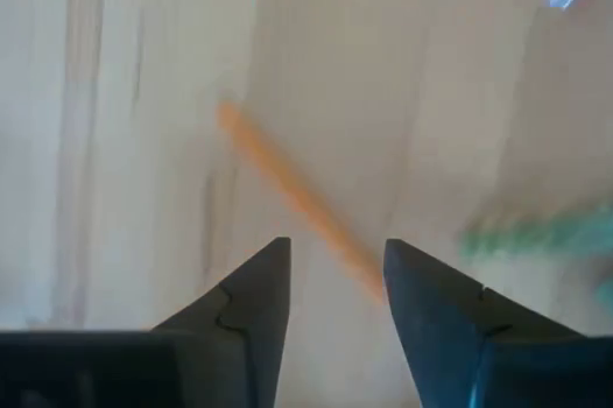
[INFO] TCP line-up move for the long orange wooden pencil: 4.1 centimeters to the left; 1.2 centimeters up
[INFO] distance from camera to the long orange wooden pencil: 20.8 centimeters
